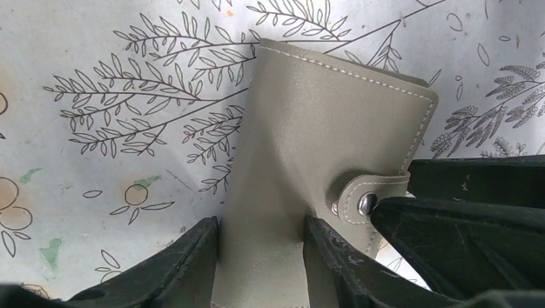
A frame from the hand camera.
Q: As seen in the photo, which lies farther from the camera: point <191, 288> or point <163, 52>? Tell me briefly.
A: Depth comparison of point <191, 288> and point <163, 52>: the farther is point <163, 52>.
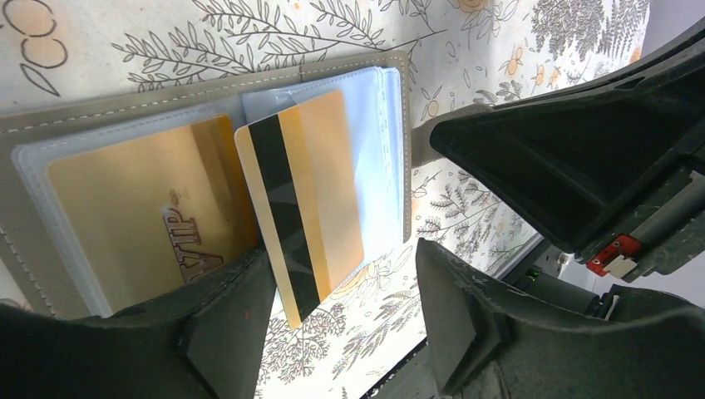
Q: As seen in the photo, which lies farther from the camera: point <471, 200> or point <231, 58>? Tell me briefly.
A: Depth comparison of point <471, 200> and point <231, 58>: the farther is point <471, 200>.
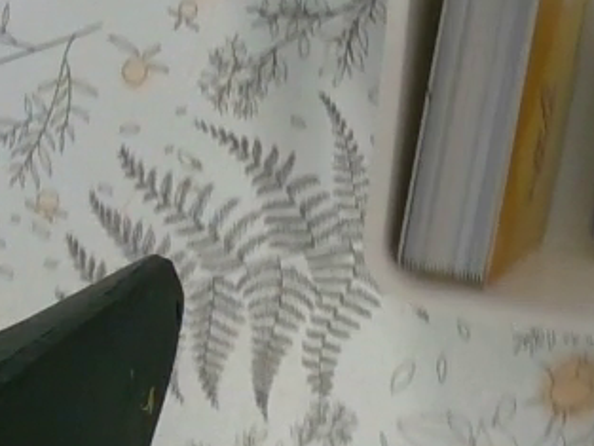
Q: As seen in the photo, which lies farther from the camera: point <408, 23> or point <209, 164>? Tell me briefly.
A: Depth comparison of point <408, 23> and point <209, 164>: the farther is point <209, 164>.
